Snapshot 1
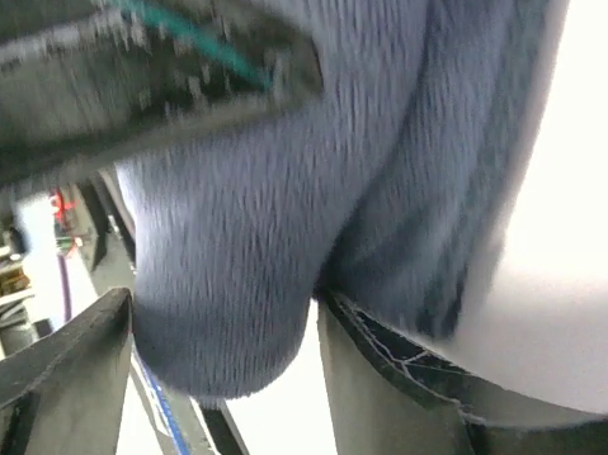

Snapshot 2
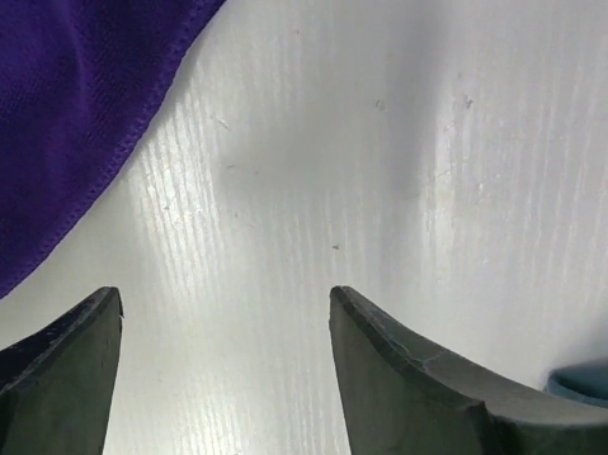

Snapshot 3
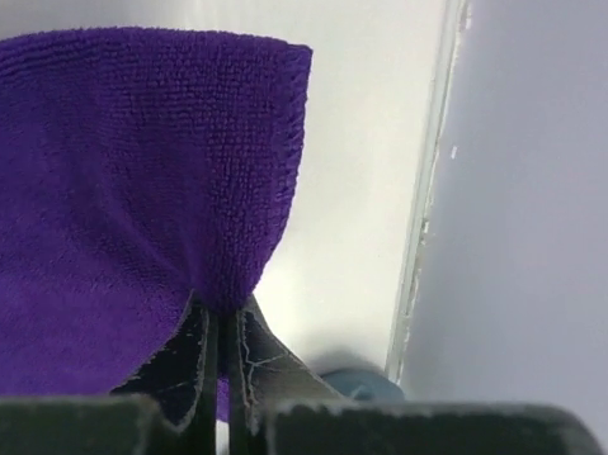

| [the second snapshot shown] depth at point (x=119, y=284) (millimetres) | 206 |
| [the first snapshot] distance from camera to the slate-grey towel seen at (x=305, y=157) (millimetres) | 106 |
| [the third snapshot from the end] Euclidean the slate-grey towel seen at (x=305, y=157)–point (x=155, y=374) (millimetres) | 66 |
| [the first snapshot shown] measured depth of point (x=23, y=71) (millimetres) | 90 |
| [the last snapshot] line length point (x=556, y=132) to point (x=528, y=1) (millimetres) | 57 |
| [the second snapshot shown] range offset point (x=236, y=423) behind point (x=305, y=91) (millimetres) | 54 |
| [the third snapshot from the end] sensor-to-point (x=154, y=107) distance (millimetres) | 95 |
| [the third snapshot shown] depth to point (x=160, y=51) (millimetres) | 117 |
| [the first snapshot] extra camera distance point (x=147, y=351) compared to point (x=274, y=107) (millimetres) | 33 |
